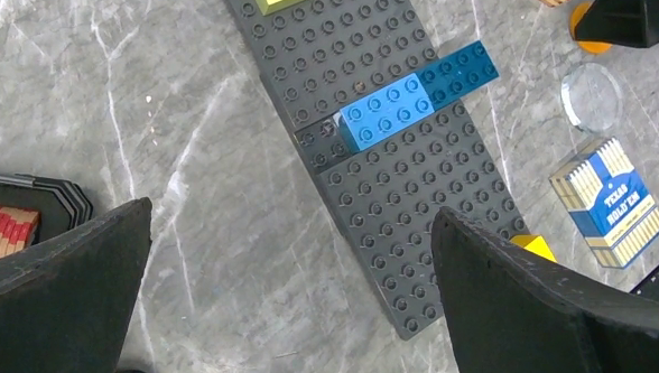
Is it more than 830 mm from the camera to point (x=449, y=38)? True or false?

false

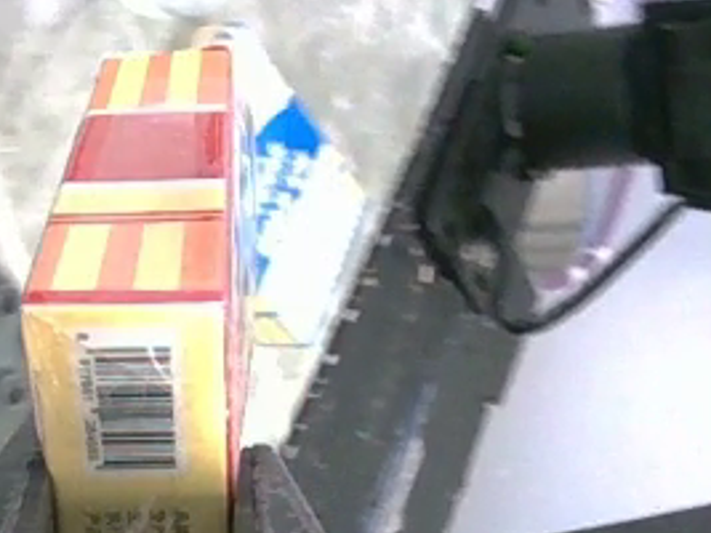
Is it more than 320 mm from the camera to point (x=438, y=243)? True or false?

true

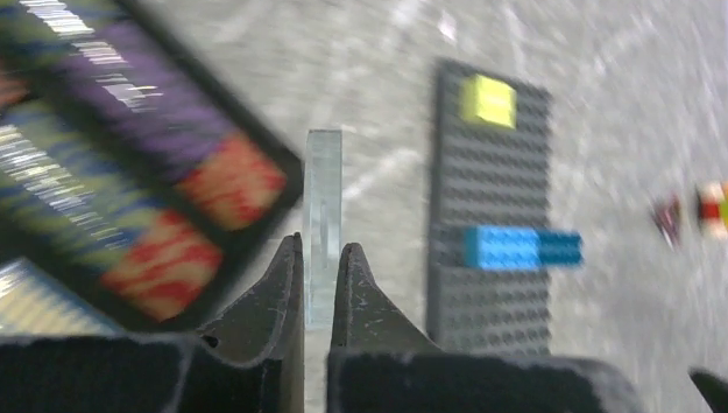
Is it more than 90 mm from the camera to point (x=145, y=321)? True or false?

true

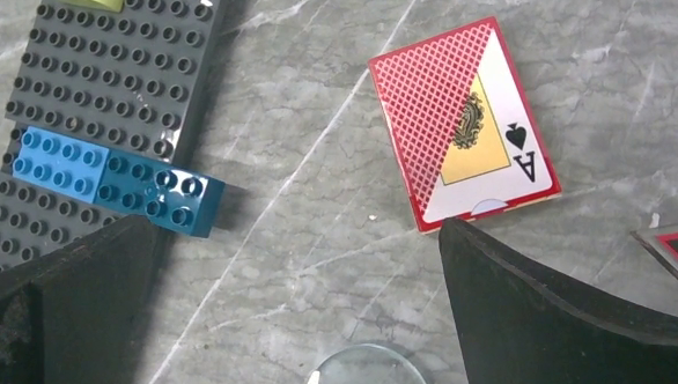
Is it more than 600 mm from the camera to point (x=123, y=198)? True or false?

false

